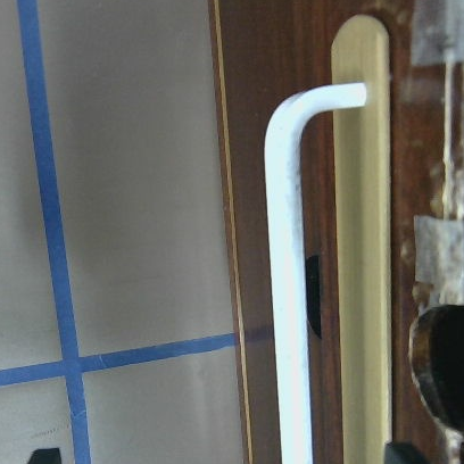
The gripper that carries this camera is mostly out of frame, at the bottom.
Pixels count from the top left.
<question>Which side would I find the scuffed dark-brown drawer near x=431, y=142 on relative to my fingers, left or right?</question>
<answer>right</answer>
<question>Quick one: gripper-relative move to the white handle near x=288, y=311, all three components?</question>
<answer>2.5 centimetres right, 4.0 centimetres up, 2.4 centimetres forward</answer>
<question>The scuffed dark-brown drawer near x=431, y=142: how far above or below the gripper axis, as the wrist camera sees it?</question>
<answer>9.3 centimetres up</answer>
